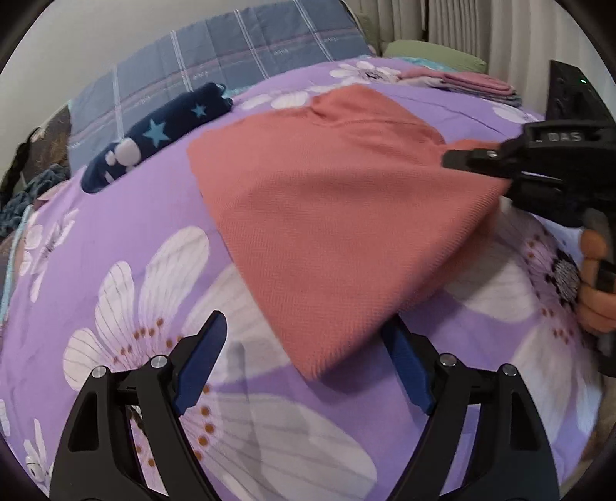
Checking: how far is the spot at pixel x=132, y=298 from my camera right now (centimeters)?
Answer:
14.8 cm.
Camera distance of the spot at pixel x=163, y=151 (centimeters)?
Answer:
32.5 cm.
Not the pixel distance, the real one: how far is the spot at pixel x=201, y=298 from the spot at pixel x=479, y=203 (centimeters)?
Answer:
17.6 cm.
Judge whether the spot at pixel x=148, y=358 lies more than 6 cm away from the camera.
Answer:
Yep.
